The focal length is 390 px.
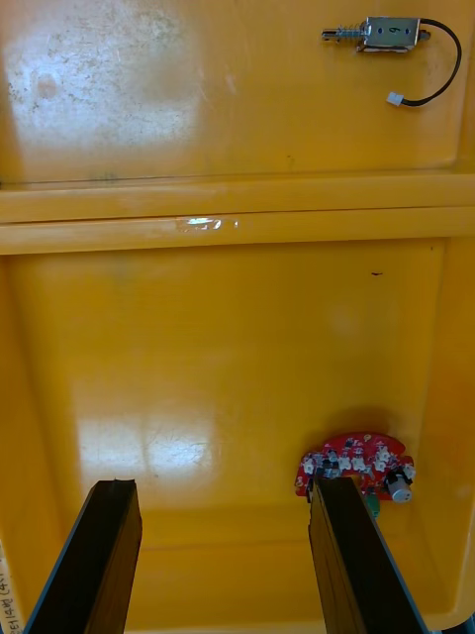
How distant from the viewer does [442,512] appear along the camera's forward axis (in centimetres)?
28.8

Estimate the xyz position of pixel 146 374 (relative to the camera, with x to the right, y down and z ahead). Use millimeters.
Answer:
(-60, 50, 288)

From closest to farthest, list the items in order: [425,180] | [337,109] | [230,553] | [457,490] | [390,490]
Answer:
[425,180]
[337,109]
[457,490]
[390,490]
[230,553]

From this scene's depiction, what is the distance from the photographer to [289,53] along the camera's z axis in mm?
228

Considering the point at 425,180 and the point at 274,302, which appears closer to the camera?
the point at 425,180

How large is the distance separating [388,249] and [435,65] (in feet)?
0.367

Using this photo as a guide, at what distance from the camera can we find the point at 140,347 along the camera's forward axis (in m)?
0.281

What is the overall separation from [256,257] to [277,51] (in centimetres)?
12.3

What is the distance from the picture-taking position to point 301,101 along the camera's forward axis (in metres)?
0.236

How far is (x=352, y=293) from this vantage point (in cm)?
27.3

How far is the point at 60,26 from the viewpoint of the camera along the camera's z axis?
0.221 metres

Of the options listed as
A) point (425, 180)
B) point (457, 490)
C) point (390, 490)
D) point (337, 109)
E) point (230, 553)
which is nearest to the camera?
point (425, 180)

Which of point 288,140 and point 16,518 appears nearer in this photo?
point 288,140

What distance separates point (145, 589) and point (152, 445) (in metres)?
0.119

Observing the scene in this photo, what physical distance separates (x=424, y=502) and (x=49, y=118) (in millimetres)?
390

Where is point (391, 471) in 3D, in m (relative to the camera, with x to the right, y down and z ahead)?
(0.129, 0.129, 0.303)

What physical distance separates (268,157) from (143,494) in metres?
0.279

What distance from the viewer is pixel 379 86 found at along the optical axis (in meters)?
0.234

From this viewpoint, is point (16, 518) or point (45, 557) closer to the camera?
point (16, 518)

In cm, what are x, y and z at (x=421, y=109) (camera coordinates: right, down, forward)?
(12.0, -12.3, 23.8)

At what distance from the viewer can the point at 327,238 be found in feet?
0.645

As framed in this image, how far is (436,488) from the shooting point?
0.962ft

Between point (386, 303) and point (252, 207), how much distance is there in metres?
0.139
